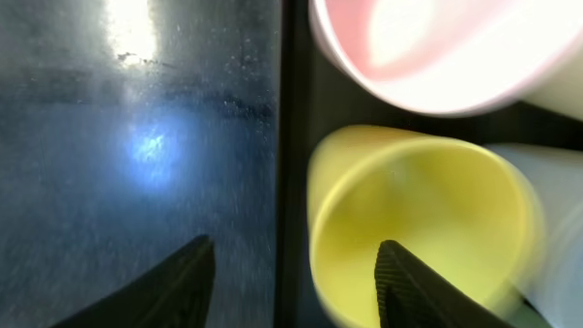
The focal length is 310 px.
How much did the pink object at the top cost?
I can't tell its price from the photo.

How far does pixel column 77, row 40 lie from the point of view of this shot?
Approx. 154 mm

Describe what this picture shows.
A blurry close-up shows two dark gripper fingers near a yellow cup, with a pink item above it, pale items to the right and a dark, shiny surface to the left.

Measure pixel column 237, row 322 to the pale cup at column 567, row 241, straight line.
Approx. 184 mm

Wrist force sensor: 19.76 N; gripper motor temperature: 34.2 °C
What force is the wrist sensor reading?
The wrist force sensor reads 19.76 N.

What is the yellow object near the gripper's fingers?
A yellow cup

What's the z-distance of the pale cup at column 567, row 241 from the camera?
Approx. 119 mm

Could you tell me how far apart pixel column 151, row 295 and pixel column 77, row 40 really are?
Approx. 150 mm

